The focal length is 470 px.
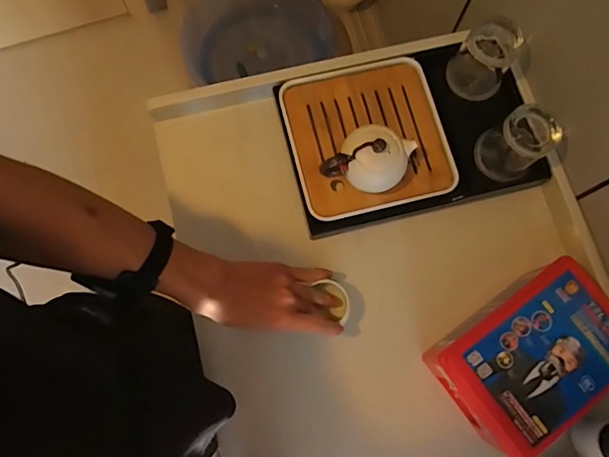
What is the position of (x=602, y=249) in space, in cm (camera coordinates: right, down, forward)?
(39.4, 2.7, 62.0)

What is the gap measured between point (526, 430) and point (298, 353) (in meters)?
0.434

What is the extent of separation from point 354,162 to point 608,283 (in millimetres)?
376

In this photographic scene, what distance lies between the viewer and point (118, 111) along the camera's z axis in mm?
1842

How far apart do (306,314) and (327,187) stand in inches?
6.87

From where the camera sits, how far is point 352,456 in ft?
2.424

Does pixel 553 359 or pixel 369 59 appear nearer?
pixel 553 359

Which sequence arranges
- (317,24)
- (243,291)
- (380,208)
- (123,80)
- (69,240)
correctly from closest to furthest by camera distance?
(69,240) → (243,291) → (380,208) → (317,24) → (123,80)

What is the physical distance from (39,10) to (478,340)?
69.31 inches

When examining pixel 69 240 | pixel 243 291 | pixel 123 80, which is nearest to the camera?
pixel 69 240

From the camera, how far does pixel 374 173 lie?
0.569 m

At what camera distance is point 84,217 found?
1.225ft

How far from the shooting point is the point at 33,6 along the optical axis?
1.578 metres

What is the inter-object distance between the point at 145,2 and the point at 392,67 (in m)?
1.280

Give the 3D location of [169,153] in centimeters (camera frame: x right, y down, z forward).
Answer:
(-18.7, -10.4, 64.7)

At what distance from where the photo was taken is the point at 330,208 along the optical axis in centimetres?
59.9

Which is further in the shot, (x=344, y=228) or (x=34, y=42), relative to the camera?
(x=34, y=42)

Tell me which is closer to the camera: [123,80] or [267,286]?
[267,286]

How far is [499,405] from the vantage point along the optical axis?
1.600 ft

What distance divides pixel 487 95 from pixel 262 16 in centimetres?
59.1

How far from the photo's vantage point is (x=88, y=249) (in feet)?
1.279

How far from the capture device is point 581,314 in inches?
19.97

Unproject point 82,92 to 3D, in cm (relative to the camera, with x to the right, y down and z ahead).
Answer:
(-84.8, -51.8, 178.6)
